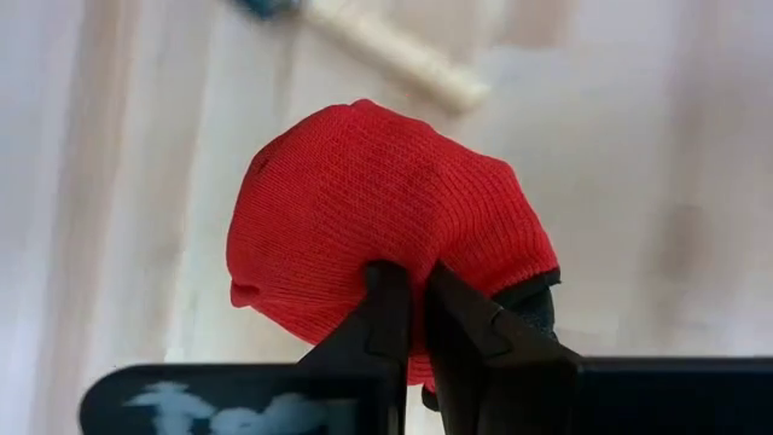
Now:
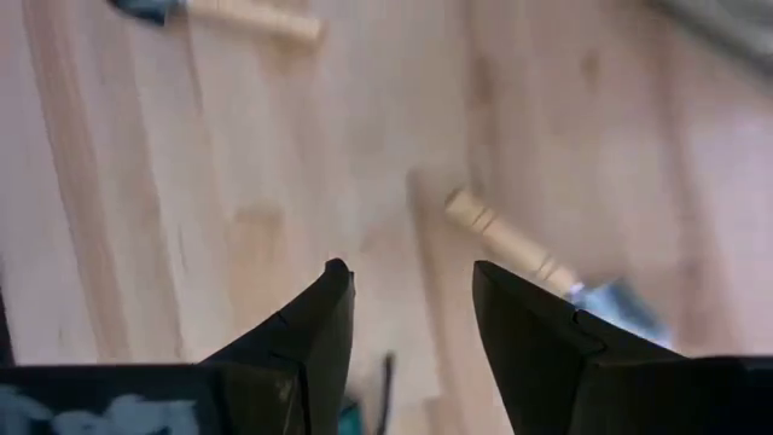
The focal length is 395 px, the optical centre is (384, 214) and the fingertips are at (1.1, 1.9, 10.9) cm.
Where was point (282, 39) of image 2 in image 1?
[418, 86]
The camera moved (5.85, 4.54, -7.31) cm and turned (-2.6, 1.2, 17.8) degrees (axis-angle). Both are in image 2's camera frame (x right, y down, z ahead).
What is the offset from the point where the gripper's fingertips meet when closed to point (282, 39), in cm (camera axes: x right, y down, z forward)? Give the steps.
Same point in image 1: (418, 86)
Lens distortion: small
Without the rotation = (418, 86) rotated by (2.6, -1.2, -17.8) degrees = (366, 63)
Disparity in x = 366 − 282 = 84 px
Pixels from centre = 366 − 384 = -18 px
Depth = (focal length × move right − pixels from centre × move ahead) / disparity = (395 × 5.85 − (-18) × (-7.31)) / 84 = (2310.75 − 131.58) / 84 = 2179.17 / 84 = 25.9 cm
Right of the camera = (x − centre x) × depth / focal length = (282 − 384) × 25.9 / 395 = -6.7 cm
Down from the camera = (y − centre y) × depth / focal length = (39 − 214) × 25.9 / 395 = -11.5 cm
Offset = (right, down, depth) − fingertips = (-6.7, -11.5, 25.9) − (1.1, 1.9, 10.9) = (-7.8, -13.4, 15.0) cm
Would the fingertips close on that exact spot? no
